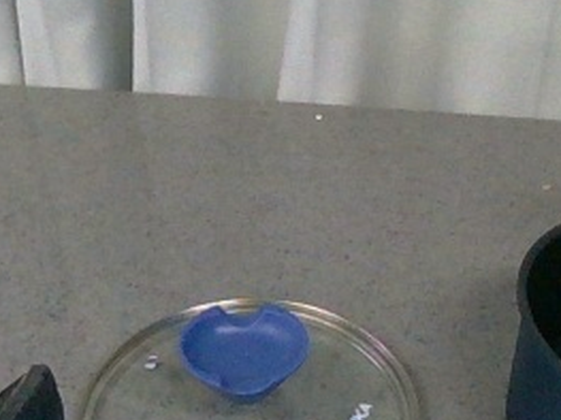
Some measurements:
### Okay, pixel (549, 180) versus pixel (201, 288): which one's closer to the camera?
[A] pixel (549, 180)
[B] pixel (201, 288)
B

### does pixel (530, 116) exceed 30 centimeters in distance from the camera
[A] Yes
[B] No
A

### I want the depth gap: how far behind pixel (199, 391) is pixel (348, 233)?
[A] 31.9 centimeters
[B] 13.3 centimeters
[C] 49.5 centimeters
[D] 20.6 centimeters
B

